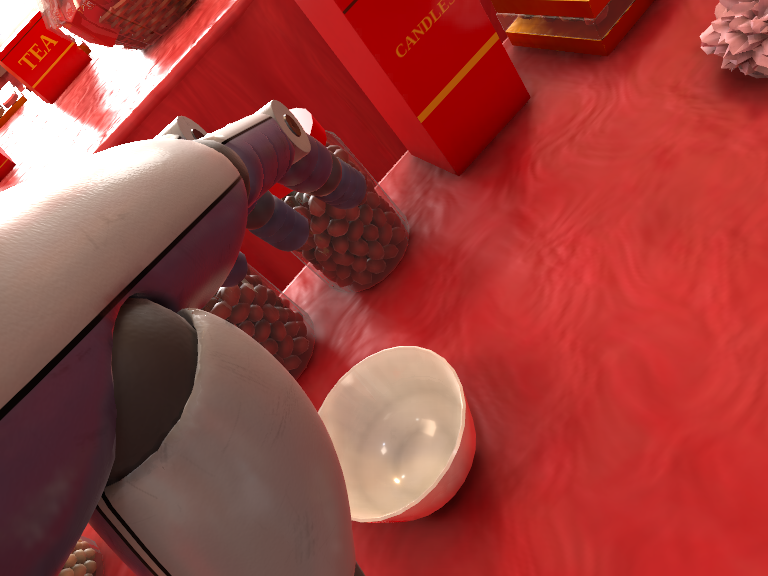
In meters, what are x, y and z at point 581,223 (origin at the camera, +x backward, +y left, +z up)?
(-0.486, -0.147, 0.048)

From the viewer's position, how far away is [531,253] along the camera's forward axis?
0.497 metres

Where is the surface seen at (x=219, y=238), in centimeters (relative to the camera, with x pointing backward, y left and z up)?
(-10.9, 2.7, 0.8)

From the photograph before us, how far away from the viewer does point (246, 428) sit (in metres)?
0.083

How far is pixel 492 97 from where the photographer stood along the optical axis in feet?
1.893

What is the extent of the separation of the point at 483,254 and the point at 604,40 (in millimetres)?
220

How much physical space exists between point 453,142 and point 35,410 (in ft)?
1.770

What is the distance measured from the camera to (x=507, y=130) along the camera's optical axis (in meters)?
0.593

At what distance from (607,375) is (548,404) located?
0.135 feet

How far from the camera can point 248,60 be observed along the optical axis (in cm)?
138.0

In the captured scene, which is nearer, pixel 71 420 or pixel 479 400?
pixel 71 420

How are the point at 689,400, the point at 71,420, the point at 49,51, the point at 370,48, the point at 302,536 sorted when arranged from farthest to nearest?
1. the point at 49,51
2. the point at 370,48
3. the point at 689,400
4. the point at 302,536
5. the point at 71,420

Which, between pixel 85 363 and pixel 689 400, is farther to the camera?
pixel 689 400

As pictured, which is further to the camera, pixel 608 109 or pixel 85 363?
pixel 608 109

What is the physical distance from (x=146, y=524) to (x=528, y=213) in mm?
473

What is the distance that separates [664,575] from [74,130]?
1.477 meters

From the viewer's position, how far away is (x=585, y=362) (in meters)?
0.421

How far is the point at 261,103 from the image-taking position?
141.7 cm

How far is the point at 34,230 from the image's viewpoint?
0.077 metres

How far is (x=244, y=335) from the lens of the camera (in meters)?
0.091

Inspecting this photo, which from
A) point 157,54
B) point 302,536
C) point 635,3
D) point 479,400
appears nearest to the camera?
point 302,536

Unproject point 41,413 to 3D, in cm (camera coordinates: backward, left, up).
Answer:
(-6.3, 3.3, -1.2)

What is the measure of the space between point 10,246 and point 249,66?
1.413 meters
